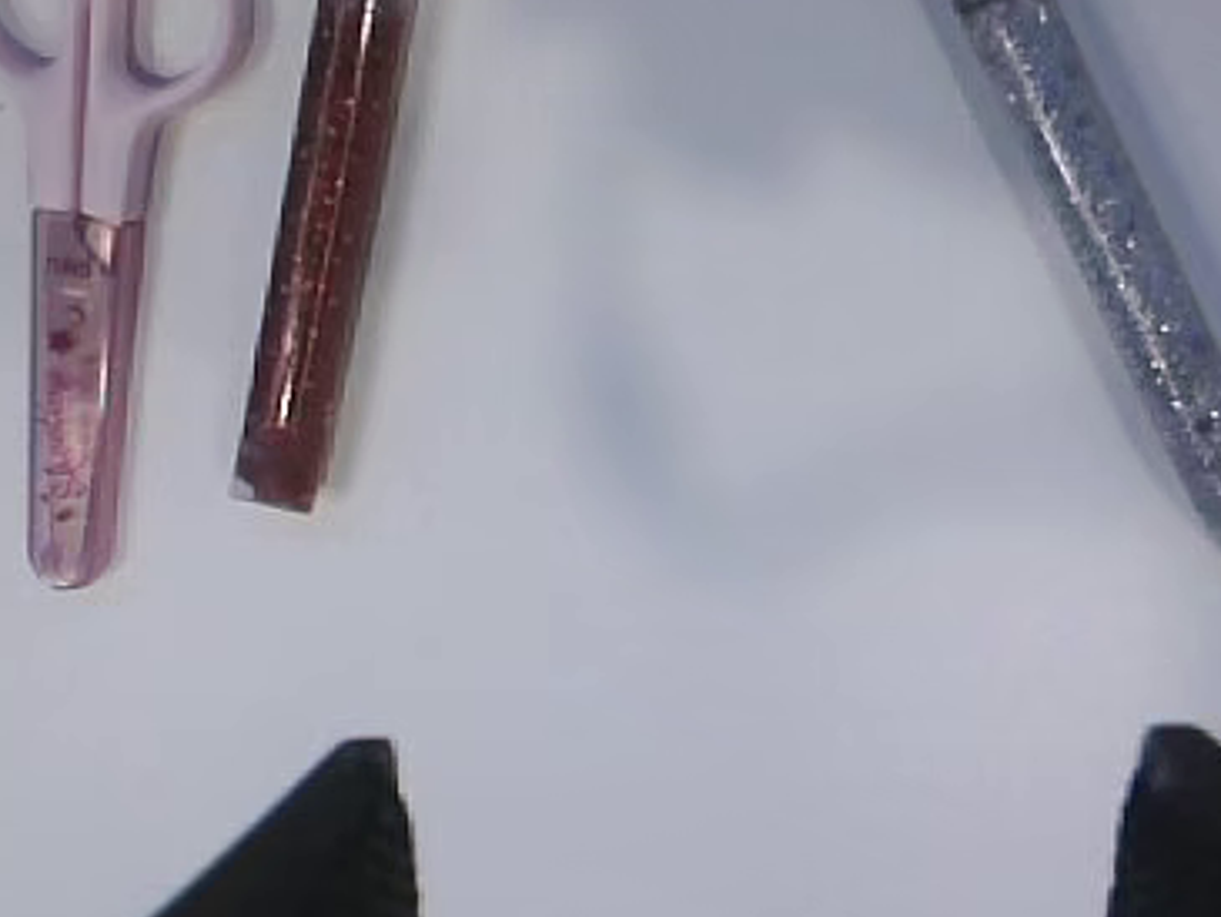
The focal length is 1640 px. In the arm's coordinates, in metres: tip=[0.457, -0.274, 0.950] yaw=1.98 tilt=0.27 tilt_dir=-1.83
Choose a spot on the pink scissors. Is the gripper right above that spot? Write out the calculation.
Pink scissors: at (98, 112)
Going straight down, the gripper lands at: (932, 347)
Gap right in the image ~ -0.143 m
Gap up in the image ~ 0.036 m
Image right, in the arm's axes = (cos(yaw), sin(yaw)) = (cos(1.98), sin(1.98)) = (-0.398, 0.917)
Image up, in the arm's axes = (-sin(yaw), cos(yaw)) = (-0.917, -0.398)
Move = gap right * image right + gap up * image up = -0.143 * (-0.398, 0.917) + 0.036 * (-0.917, -0.398) = (0.024, -0.145) m
Goal = tip + move = (0.457, -0.274) + (0.024, -0.145) = (0.481, -0.419) m
Distance to move = sqrt(0.024**2 + (-0.145)**2) = 0.147 m
Lined up (within 0.02 m)? 0.147 >= 0.02, so no
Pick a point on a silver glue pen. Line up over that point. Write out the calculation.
Silver glue pen: at (1025, 48)
Going straight down, the gripper lands at: (932, 347)
Gap right in the image ~ 0.013 m
Gap up in the image ~ 0.048 m
Image right, in the arm's axes = (cos(yaw), sin(yaw)) = (cos(1.98), sin(1.98)) = (-0.398, 0.917)
Image up, in the arm's axes = (-sin(yaw), cos(yaw)) = (-0.917, -0.398)
Move = gap right * image right + gap up * image up = 0.013 * (-0.398, 0.917) + 0.048 * (-0.917, -0.398) = (-0.049, -0.007) m
Goal = tip + move = (0.457, -0.274) + (-0.049, -0.007) = (0.408, -0.281) m
Distance to move = sqrt((-0.049)**2 + (-0.007)**2) = 0.049 m
Already lined up (within 0.02 m)? 0.049 >= 0.02, so no
